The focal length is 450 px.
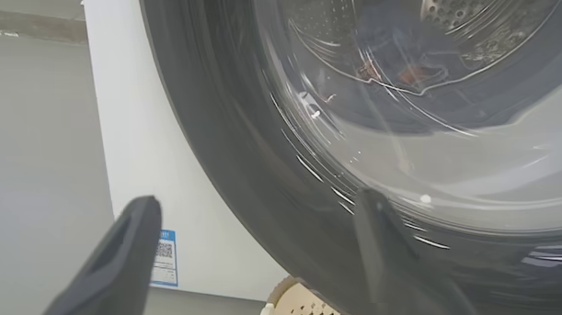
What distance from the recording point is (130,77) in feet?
1.48

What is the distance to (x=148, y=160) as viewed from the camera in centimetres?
51.5

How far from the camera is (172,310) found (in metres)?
0.59

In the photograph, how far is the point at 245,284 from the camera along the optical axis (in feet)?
1.97

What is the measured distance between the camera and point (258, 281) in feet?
1.95

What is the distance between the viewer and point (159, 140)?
0.49 meters
